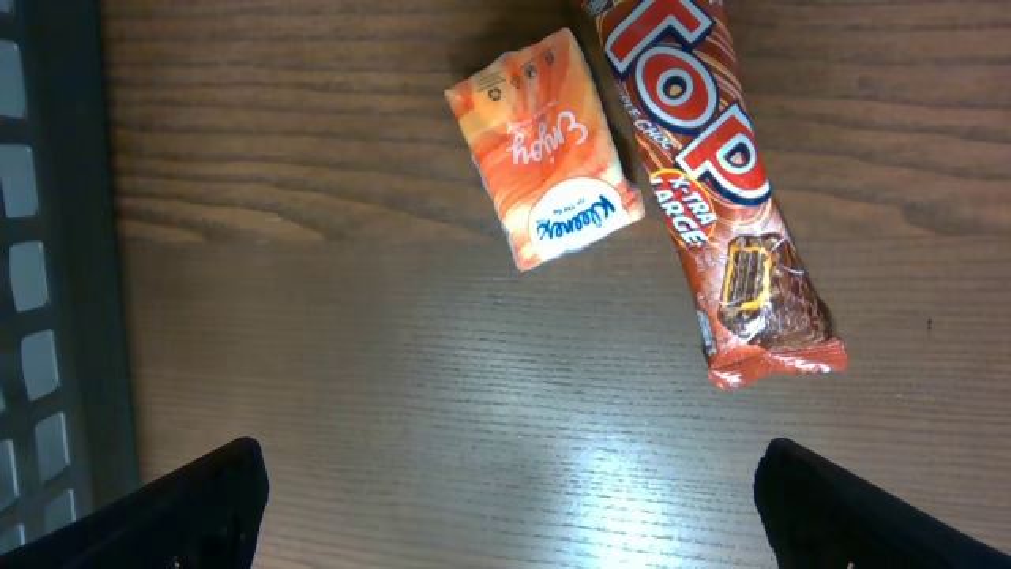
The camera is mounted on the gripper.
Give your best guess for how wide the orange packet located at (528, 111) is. 4.7 centimeters
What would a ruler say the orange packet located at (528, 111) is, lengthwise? 7.4 centimeters
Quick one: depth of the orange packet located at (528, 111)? 18.3 centimeters
